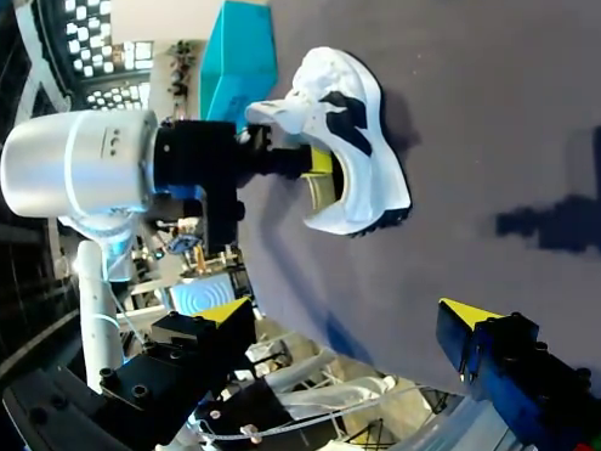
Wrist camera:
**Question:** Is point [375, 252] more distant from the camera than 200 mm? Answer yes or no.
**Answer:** Yes.

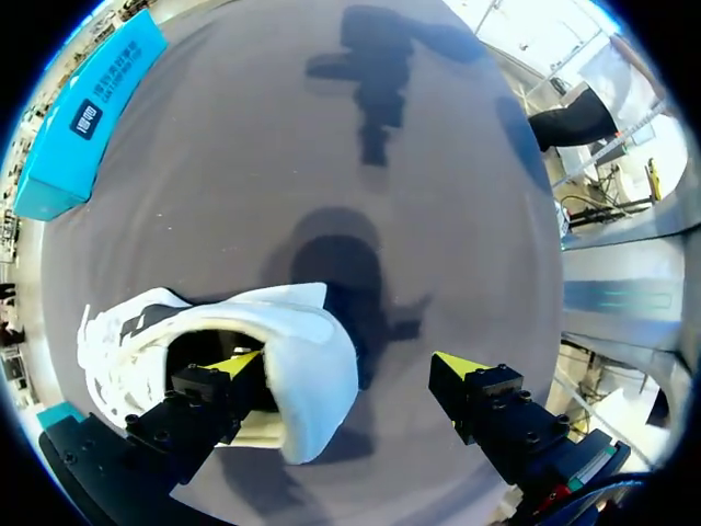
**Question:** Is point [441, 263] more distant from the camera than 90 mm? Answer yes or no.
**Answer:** Yes.

